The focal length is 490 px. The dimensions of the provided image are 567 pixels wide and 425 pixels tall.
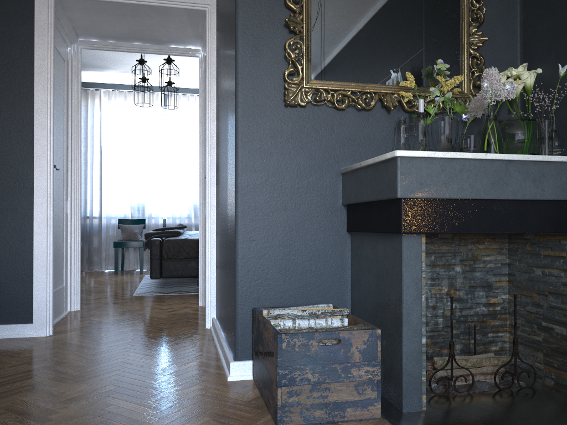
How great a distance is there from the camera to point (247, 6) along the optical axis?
2272 mm

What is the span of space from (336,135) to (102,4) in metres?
2.12

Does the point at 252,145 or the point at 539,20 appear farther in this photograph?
the point at 539,20

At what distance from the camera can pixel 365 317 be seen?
2186mm

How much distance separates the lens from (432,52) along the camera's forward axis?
2449 mm

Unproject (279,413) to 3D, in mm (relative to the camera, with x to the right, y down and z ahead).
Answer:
(-12, 662, 1686)

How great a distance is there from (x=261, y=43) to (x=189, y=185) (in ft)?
18.5

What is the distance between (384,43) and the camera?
7.85 ft

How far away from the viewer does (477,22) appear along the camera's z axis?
2.49m

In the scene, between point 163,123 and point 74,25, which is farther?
point 163,123

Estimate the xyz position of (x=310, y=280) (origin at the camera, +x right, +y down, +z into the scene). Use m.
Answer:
(0.13, 0.29, 2.32)

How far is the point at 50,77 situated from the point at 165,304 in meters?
2.10

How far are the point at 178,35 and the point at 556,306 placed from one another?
3295 mm

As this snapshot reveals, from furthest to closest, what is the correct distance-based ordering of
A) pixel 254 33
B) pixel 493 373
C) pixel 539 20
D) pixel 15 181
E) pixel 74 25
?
pixel 74 25 > pixel 15 181 > pixel 539 20 > pixel 254 33 > pixel 493 373

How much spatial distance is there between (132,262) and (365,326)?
251 inches

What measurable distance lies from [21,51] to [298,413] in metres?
2.82

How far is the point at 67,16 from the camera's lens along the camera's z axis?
3.59 meters

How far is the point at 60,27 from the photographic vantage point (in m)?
3.60

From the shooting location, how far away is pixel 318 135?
2338mm

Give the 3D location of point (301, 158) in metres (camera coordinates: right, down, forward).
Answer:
(0.09, -0.29, 2.32)

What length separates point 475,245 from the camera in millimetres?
2465

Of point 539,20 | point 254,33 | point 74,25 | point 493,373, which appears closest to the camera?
point 493,373

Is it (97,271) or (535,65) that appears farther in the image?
(97,271)
